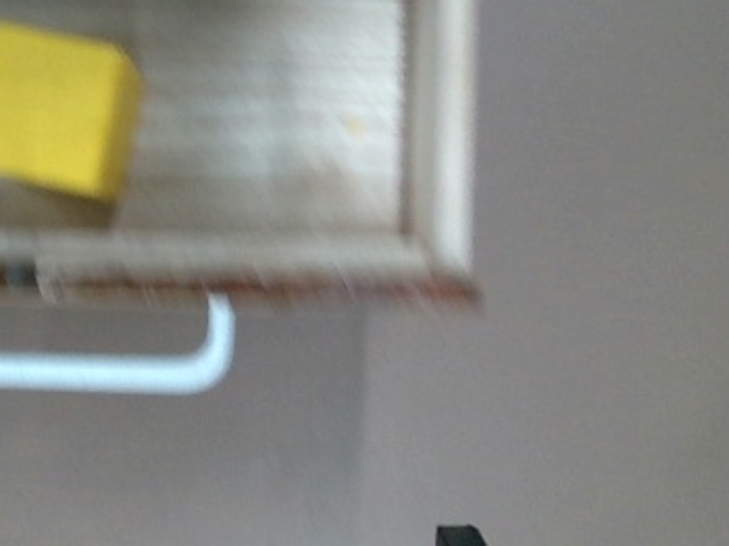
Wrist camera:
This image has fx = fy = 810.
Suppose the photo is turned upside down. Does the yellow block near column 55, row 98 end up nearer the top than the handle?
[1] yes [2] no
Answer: 2
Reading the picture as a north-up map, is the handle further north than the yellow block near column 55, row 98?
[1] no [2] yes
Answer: 1
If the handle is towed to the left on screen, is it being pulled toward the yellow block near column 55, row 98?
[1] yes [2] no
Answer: 1
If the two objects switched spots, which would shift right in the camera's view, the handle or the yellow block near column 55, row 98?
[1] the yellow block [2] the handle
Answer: 1
